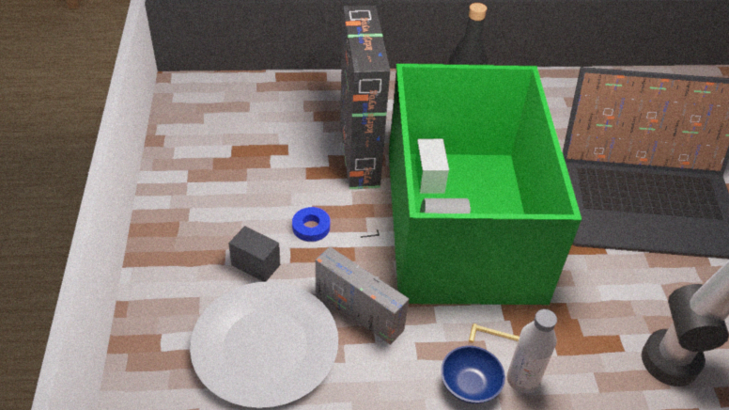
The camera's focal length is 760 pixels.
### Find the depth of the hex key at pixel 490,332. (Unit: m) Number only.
1.27

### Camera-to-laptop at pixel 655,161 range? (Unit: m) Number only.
1.54

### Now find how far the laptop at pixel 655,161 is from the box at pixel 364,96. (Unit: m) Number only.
0.63

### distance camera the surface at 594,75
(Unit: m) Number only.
1.46

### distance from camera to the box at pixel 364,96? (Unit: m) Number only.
1.32

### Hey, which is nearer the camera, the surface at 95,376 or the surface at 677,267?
surface at 95,376

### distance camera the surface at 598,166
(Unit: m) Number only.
1.54

